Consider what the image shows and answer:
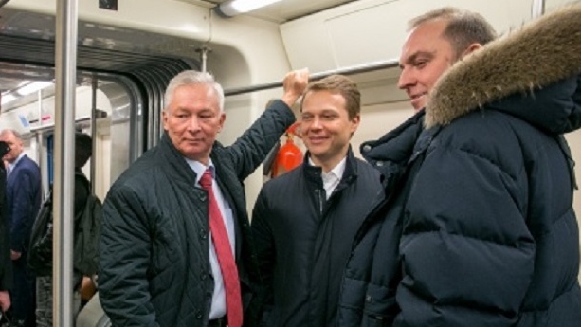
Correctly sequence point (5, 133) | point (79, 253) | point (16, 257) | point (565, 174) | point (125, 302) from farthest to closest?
point (5, 133) > point (16, 257) > point (79, 253) > point (125, 302) > point (565, 174)

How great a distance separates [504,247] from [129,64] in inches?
128

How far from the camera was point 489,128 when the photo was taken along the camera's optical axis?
42.6 inches

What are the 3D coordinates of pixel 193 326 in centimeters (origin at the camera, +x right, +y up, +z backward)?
(-34, -58, -188)

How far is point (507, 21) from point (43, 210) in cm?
319

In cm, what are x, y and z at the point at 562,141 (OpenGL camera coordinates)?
(65, 5, -128)

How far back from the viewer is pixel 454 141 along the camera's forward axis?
1088mm

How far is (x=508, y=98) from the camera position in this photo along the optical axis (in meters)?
1.10

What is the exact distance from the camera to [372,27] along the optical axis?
3123 millimetres

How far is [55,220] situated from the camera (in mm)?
1432

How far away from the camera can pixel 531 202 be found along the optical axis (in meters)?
1.09

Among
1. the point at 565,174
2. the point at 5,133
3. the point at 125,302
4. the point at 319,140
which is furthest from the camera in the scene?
the point at 5,133

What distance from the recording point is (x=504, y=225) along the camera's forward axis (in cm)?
103

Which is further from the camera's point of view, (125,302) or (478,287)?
(125,302)

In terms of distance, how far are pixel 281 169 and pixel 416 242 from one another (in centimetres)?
268

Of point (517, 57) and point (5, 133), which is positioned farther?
point (5, 133)

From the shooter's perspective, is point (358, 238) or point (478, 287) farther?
point (358, 238)

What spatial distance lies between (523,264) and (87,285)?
342cm

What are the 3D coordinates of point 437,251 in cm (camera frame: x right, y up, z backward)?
(29, -17, -103)

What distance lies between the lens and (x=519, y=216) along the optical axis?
1.04 m

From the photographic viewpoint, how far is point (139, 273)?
1764mm

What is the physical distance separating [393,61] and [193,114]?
0.93 metres

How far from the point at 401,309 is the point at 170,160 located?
1137 mm
